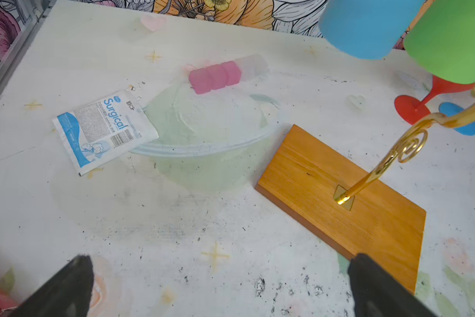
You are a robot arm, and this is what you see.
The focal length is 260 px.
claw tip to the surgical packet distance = 33 centimetres
